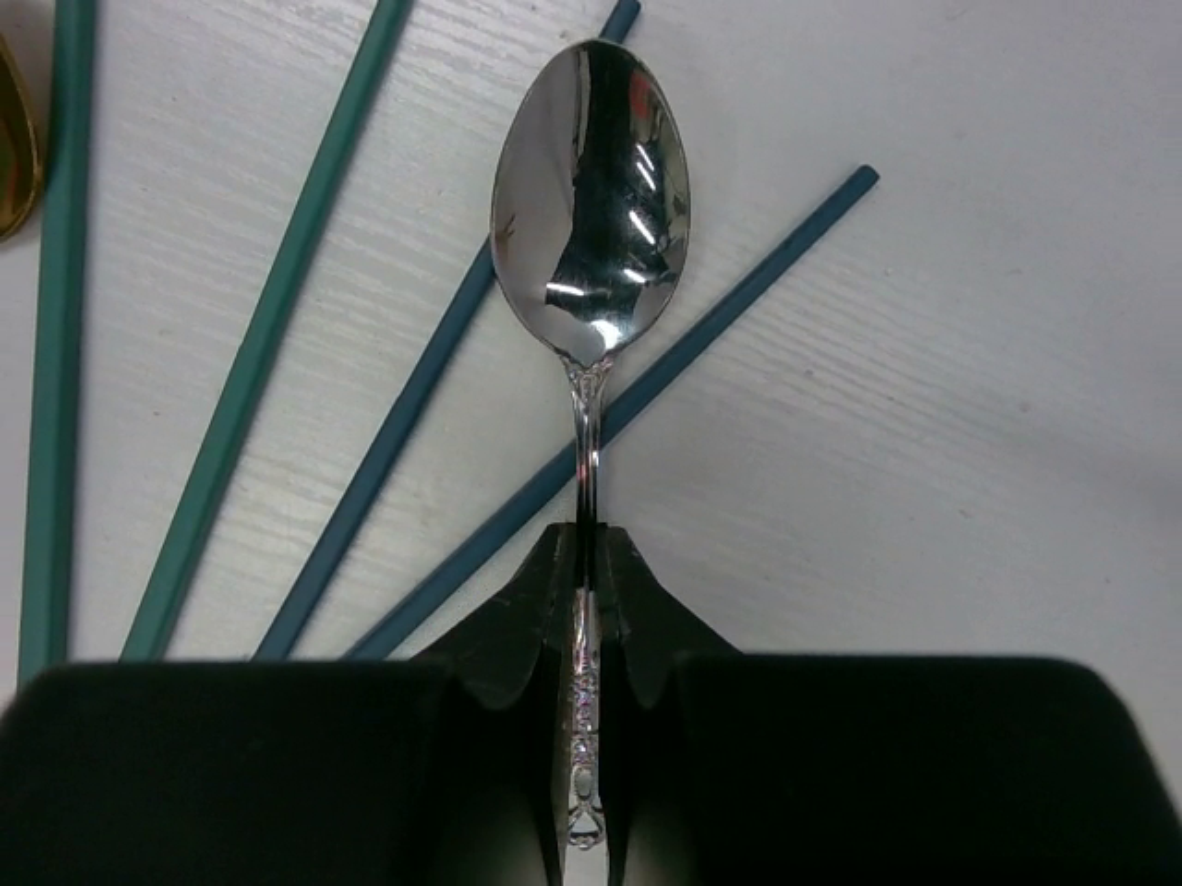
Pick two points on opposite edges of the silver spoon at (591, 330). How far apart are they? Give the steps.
True size ≈ 17.2 cm
Edge pixels: (591, 41), (591, 846)
Size in the image = 846 − 41 = 805 px
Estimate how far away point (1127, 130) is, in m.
0.14
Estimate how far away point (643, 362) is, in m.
0.15
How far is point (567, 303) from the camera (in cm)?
12.5
